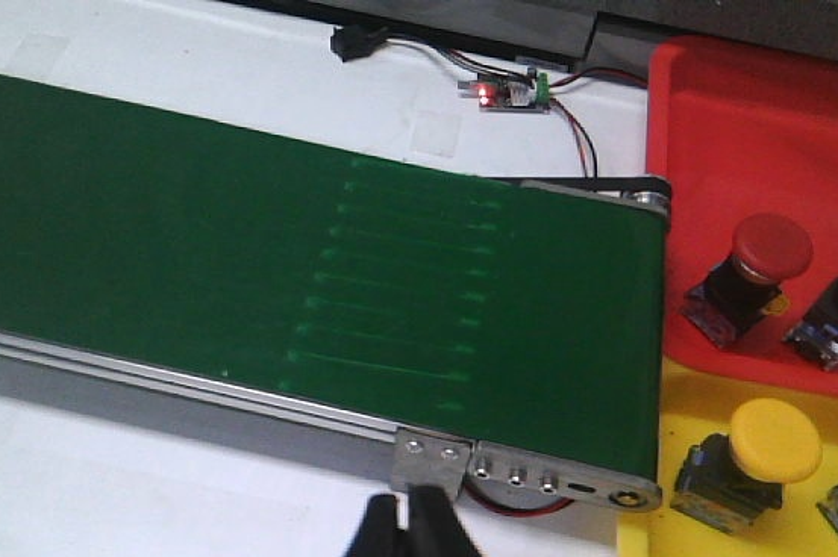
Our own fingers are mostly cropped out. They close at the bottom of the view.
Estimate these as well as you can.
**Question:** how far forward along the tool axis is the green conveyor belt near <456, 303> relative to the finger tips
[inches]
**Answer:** The green conveyor belt is 9.2 in ahead.

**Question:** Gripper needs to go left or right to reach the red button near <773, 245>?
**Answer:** I'd say right.

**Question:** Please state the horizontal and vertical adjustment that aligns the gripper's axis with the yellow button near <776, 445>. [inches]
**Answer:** The in-plane displacement from the gripper axis to the yellow button near <776, 445> amounts to 5.9 in to the right and 3.0 in down.

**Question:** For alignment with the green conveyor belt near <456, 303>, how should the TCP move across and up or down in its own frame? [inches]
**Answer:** The gripper should go 0.9 in to the right and 1.3 in down.

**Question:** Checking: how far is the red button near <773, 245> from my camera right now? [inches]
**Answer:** It's about 14.2 in away.

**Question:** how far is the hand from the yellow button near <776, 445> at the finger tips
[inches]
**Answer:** It measures 9.7 in.

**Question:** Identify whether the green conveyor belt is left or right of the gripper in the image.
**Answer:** Pretty sure it's right.

